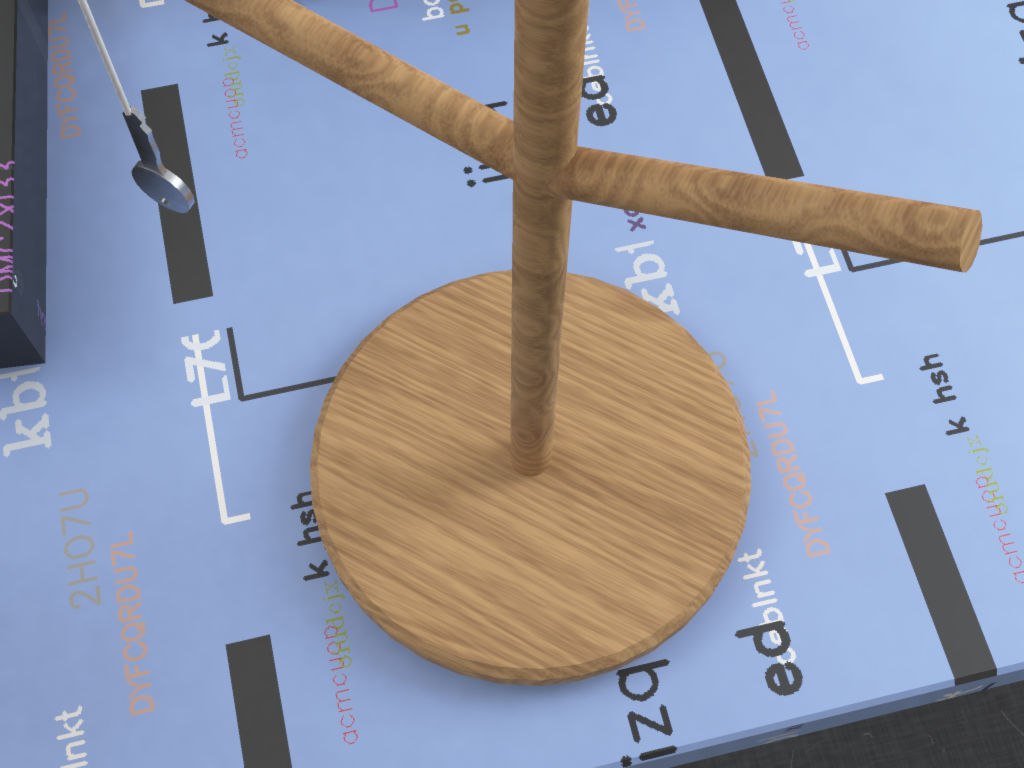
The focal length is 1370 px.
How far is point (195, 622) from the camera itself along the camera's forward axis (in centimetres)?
46.2

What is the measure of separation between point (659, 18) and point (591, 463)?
8.20 inches

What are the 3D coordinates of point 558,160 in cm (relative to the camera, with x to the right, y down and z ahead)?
(1.0, -4.9, 29.9)

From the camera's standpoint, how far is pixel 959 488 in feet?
1.588

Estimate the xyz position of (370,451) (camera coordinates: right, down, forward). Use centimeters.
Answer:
(-4.9, 2.3, 47.4)

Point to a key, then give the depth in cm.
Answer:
[154,170], 42.5 cm

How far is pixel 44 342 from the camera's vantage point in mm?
504

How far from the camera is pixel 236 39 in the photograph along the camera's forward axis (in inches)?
22.28

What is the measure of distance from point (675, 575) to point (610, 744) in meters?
0.059

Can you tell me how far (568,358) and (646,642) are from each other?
105 millimetres

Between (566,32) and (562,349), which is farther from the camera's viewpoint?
(562,349)

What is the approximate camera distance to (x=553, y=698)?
17.79 inches

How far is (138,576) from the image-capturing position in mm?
469

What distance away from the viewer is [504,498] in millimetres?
467

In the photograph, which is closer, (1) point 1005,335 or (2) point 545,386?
(2) point 545,386

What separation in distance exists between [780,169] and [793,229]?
27.5 centimetres

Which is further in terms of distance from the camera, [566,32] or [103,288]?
[103,288]

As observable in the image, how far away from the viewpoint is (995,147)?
54.5cm
